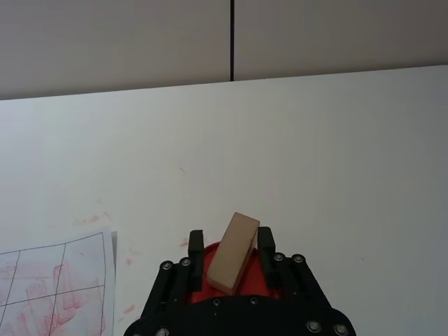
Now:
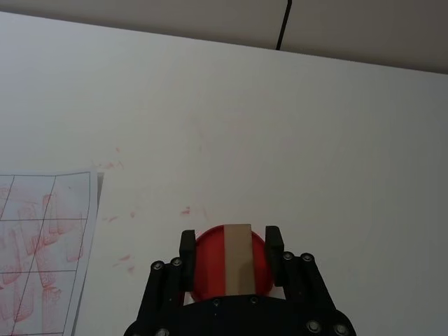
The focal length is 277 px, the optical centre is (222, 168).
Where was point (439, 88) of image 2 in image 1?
[382, 83]
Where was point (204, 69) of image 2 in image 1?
[172, 112]
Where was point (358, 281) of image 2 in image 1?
[378, 269]
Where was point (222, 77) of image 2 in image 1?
[190, 115]
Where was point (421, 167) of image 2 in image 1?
[393, 151]
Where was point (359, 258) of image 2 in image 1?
[370, 247]
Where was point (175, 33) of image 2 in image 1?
[137, 88]
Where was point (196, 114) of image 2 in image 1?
[174, 153]
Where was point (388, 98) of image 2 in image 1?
[343, 100]
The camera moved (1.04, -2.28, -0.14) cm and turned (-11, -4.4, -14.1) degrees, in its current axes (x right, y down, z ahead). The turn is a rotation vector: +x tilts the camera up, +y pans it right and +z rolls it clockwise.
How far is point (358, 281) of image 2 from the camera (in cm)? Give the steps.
In image 1: (378, 269)
Lens distortion: small
Without the rotation = (378, 269) rotated by (11, 4.4, 14.1) degrees = (373, 252)
Disparity in y = 252 − 281 = -29 px
Pixels from centre = 252 − 168 = 84 px
Depth = (focal length × move down − pixels from centre × move ahead) ÷ disparity = (277 × (-2.28) − 84 × (-0.14)) ÷ (-29) = (-631.56 − (-11.76)) ÷ (-29) = -619.8 ÷ (-29) = 21.4 cm
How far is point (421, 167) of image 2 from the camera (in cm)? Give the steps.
In image 1: (393, 151)
Lens distortion: small
Without the rotation = (393, 151) rotated by (11, 4.4, 14.1) degrees = (433, 143)
Disparity in y = 143 − 167 = -24 px
Pixels from centre = 143 − 168 = -25 px
Depth = (focal length × move down − pixels from centre × move ahead) ÷ disparity = (277 × (-2.28) − (-25) × (-0.14)) ÷ (-24) = (-631.56 − 3.5) ÷ (-24) = -635.06 ÷ (-24) = 26.5 cm
